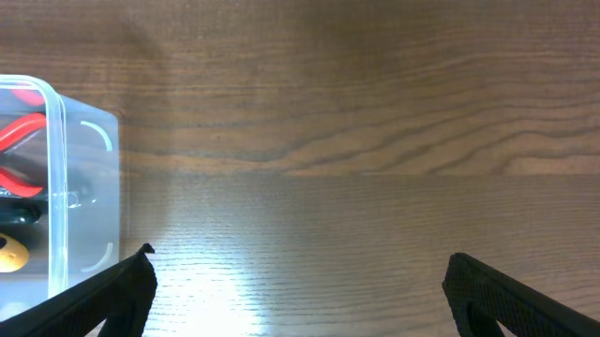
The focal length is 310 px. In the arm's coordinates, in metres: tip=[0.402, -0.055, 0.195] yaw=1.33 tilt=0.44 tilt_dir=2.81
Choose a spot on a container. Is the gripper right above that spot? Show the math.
Container: at (86, 242)
Where the gripper would land: (289, 204)
Offset right in the picture ≈ -0.197 m
Offset up in the picture ≈ -0.038 m
Picture right, in the arm's axes = (cos(yaw), sin(yaw)) = (cos(1.33), sin(1.33)) = (0.238, 0.971)
Picture up, in the arm's axes = (-sin(yaw), cos(yaw)) = (-0.971, 0.238)
Move = offset right × picture right + offset up × picture up = -0.197 × (0.238, 0.971) + (-0.038) × (-0.971, 0.238) = (-0.010, -0.200) m
New position = tip + move = (0.402, -0.055) + (-0.010, -0.200) = (0.392, -0.255) m
Distance to move = √((-0.010)² + (-0.200)²) = 0.200 m
Lined up (within 0.02 m)? 0.200 ≥ 0.02, so no
